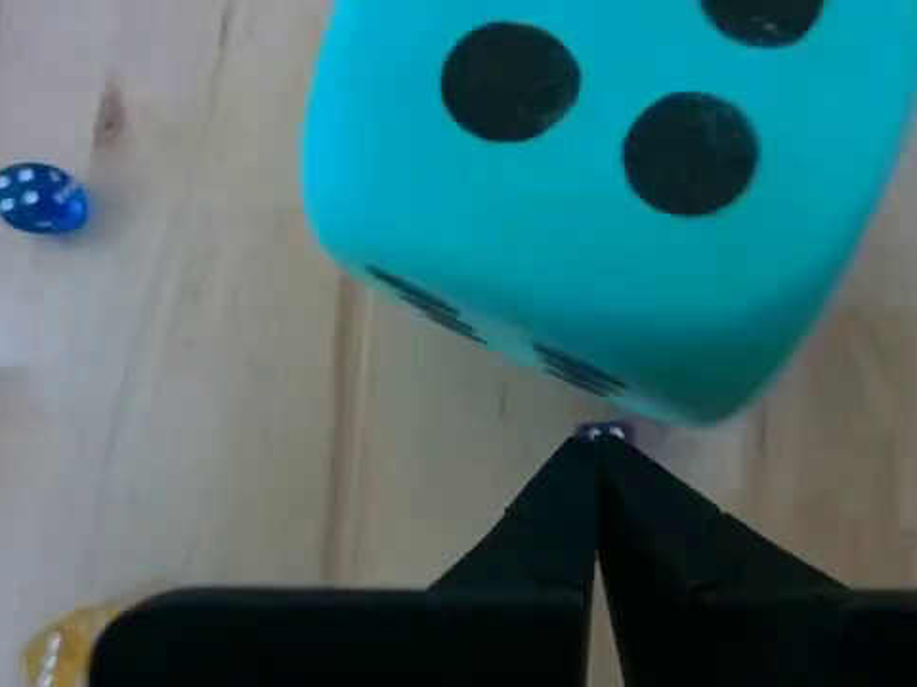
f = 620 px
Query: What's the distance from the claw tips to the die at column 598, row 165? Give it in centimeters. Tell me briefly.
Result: I'd put it at 5.2 cm.
